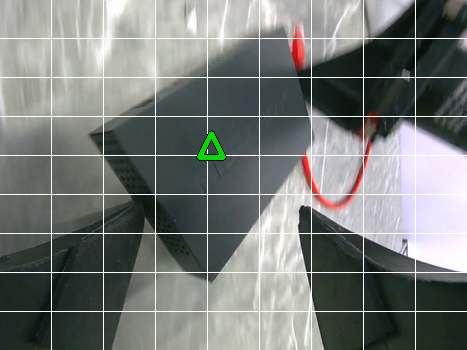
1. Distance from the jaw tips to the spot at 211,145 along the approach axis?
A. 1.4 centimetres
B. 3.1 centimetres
B
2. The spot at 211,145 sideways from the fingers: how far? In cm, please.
Left 0.6 centimetres
